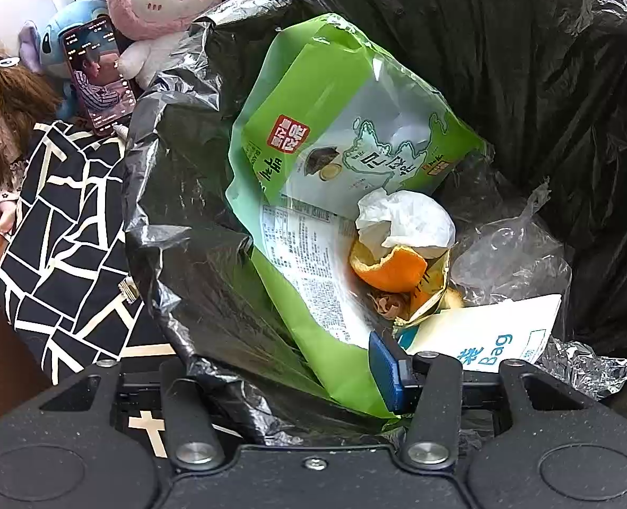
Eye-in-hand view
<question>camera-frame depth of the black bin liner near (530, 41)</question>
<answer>Maybe 193 millimetres.</answer>
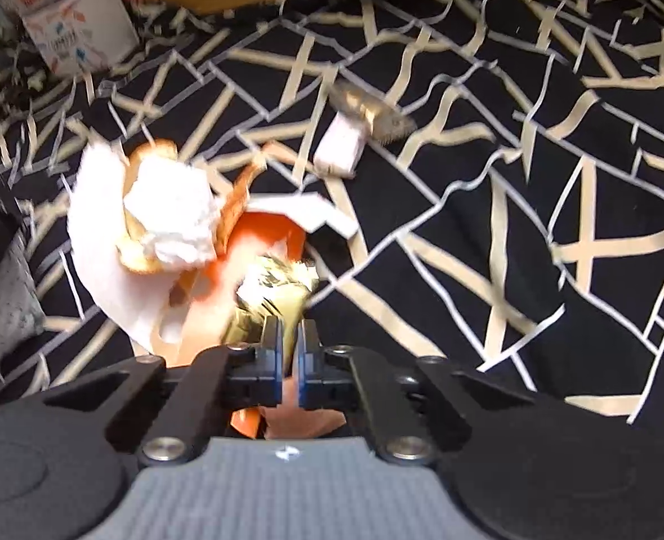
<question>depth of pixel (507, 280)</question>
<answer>Maybe 200 millimetres.</answer>
